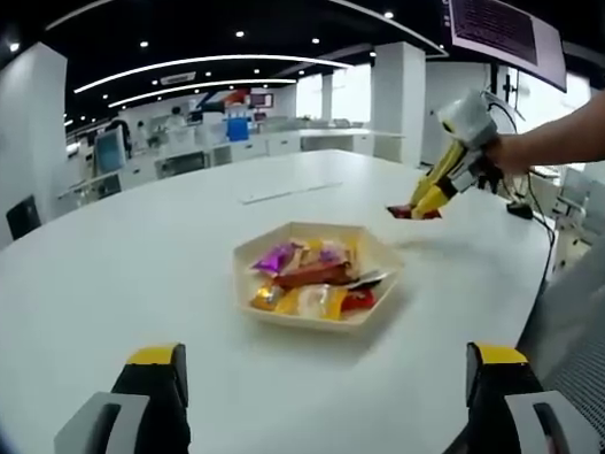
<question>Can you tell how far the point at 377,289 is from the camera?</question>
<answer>Roughly 27.4 centimetres</answer>
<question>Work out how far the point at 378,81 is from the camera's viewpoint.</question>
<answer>Roughly 377.5 centimetres</answer>
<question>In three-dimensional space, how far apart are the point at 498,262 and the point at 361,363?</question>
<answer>Roughly 30.8 centimetres</answer>
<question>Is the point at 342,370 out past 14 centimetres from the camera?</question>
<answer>Yes</answer>
